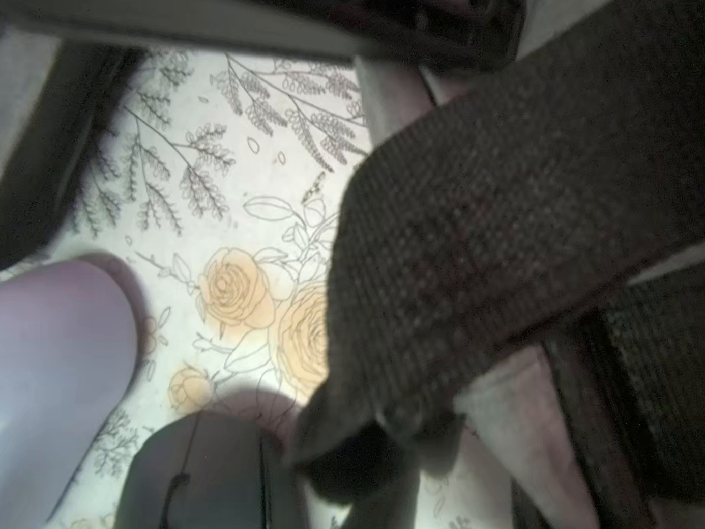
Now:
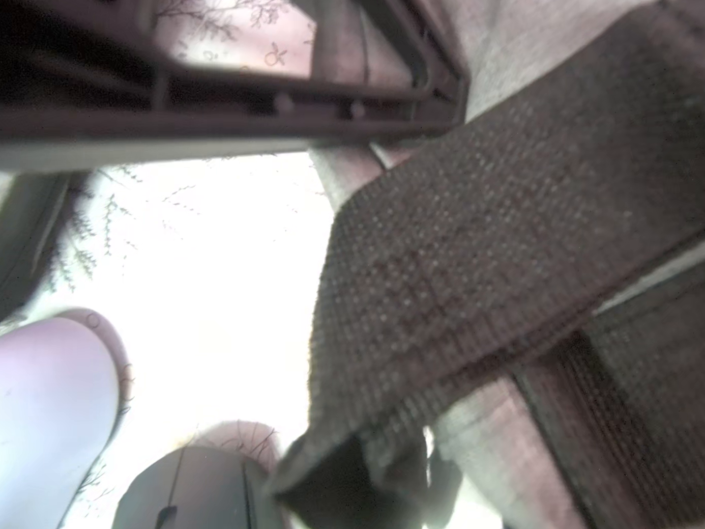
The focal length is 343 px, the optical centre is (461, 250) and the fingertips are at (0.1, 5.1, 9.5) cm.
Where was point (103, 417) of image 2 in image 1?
[120, 368]
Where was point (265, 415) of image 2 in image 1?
[286, 386]
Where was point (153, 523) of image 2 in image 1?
[165, 489]
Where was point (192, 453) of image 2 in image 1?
[207, 420]
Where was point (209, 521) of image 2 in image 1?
[223, 493]
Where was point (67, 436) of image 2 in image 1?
[84, 384]
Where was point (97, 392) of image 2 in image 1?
[114, 342]
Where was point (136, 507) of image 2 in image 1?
[148, 470]
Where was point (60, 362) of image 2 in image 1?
[78, 307]
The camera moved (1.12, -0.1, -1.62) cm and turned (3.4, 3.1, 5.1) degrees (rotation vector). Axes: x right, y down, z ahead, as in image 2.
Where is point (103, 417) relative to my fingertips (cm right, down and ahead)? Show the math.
Same point in image 1: (120, 368)
Lens distortion: small
With the camera's turn undone = (120, 368) rotated by (-3.4, -3.1, -5.1) degrees = (85, 433)
Shift in x = 85 - 103 = -18 px
Pixels from centre = 85 - 461 = -376 px
Depth = (focal length · move right - pixels from centre · move ahead) / shift = (343 · 1.12 - (-376) · (-1.62)) / (-18) = (384.16 - 609.12) / (-18) = -224.96 / (-18) = 12.5 cm
Right of the camera ≈ -13.1 cm
Down from the camera ≈ 5.7 cm
From the fingertips = (right, down, depth) - fingertips = (-13.1, 5.7, 12.5) - (0.1, 5.1, 9.5) = (-13.2, 0.6, 3.0) cm
If I closed now, would that point be between the fingertips? no
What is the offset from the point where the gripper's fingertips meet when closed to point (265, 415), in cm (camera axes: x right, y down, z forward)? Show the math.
Same point in image 1: (286, 386)
Lens distortion: small, but non-square pixels can throw off triangulation
Depth by eye ≈ 13.1 cm
Right of the camera ≈ -7.5 cm
Down from the camera ≈ 5.9 cm
From the fingertips = (right, down, depth) - fingertips = (-7.5, 5.9, 13.1) - (0.1, 5.1, 9.5) = (-7.6, 0.8, 3.6) cm
If I closed now, would that point be between the fingertips? no
